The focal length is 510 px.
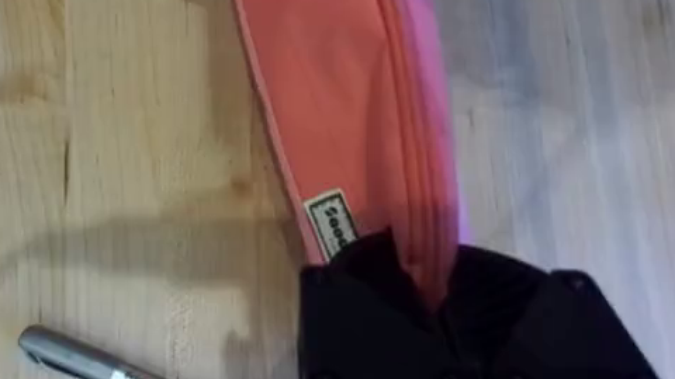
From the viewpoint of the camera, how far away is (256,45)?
21.8 cm

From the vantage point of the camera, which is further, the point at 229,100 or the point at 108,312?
the point at 229,100

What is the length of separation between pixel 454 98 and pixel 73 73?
20.0cm

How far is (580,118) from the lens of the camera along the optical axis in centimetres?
30.2

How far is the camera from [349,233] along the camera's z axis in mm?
206

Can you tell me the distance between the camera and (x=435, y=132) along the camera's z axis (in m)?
0.182

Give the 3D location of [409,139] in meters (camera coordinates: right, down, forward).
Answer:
(0.025, -0.017, 0.183)

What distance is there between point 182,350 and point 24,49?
0.557 feet

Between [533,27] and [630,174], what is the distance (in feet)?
0.324

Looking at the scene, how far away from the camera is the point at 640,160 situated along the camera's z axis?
0.304 metres

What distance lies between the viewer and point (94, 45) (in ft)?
0.840

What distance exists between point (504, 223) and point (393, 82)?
0.419 ft

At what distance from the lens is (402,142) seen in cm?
18.5

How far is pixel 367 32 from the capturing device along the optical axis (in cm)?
19.5

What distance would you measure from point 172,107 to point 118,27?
0.051 meters

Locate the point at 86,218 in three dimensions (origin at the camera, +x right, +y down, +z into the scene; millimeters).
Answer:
(-122, 14, 238)

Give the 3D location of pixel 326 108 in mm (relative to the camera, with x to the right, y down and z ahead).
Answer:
(-4, -32, 204)

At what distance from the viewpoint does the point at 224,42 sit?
0.270 meters

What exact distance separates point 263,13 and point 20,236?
15.4 cm

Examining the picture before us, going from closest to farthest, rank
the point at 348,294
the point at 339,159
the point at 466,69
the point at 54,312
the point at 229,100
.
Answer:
the point at 348,294 < the point at 339,159 < the point at 54,312 < the point at 229,100 < the point at 466,69

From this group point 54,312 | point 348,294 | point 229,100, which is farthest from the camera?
point 229,100

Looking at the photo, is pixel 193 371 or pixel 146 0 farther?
pixel 146 0

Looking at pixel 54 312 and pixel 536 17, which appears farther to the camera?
pixel 536 17
